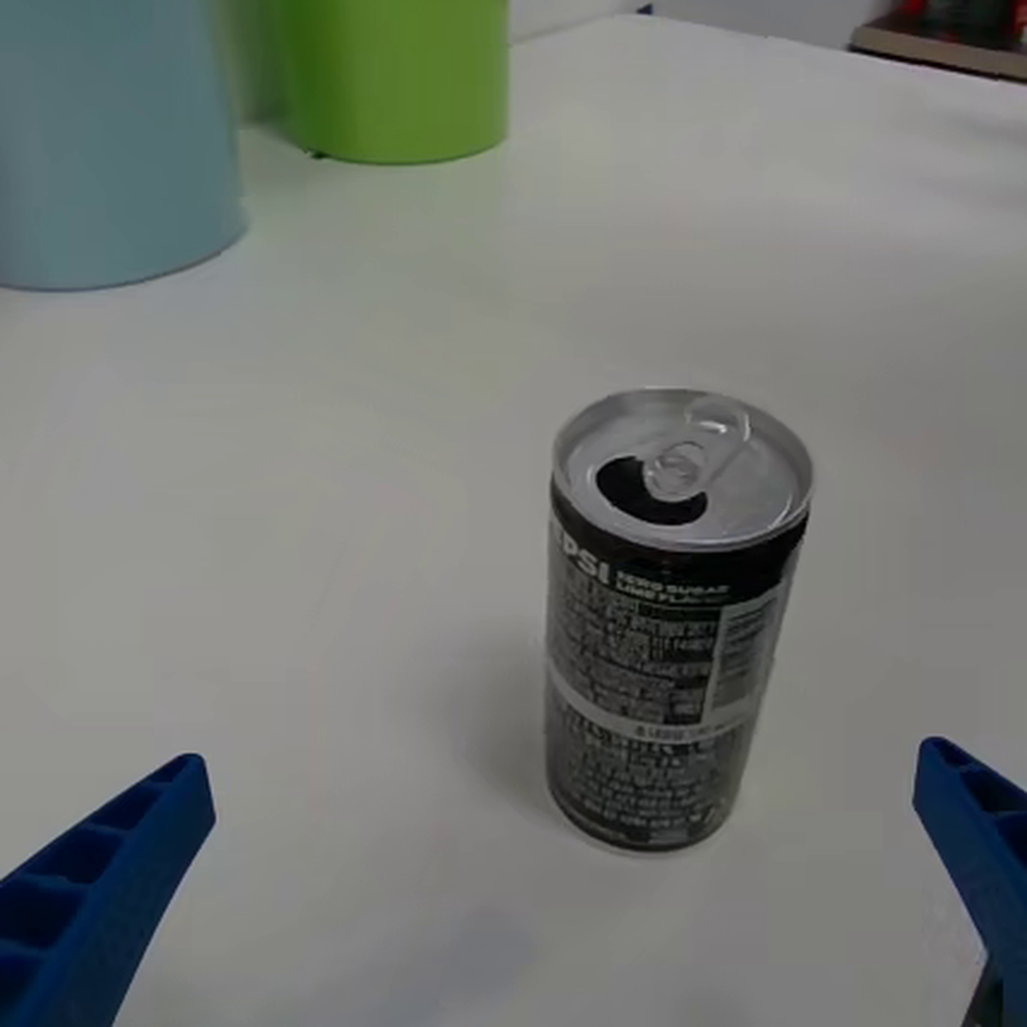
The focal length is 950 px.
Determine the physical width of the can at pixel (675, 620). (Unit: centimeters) 4.9
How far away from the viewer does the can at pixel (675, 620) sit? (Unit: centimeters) 17.8
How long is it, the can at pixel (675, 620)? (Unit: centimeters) 11.3
